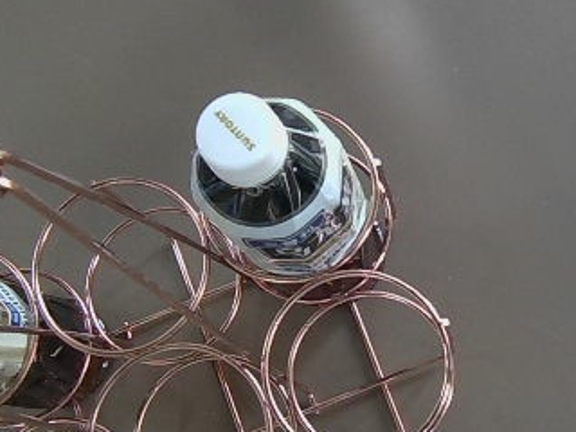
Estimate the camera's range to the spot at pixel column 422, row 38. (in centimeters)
Approx. 53.1 centimeters.
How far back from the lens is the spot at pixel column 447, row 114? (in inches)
Approx. 20.3 inches.
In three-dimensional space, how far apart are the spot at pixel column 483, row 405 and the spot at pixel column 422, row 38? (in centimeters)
Approx. 23.2 centimeters.
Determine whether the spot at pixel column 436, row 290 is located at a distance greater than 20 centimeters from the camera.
Yes.
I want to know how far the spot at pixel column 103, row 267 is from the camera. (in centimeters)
Approx. 53.4 centimeters.
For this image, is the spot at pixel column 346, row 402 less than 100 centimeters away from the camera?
Yes.
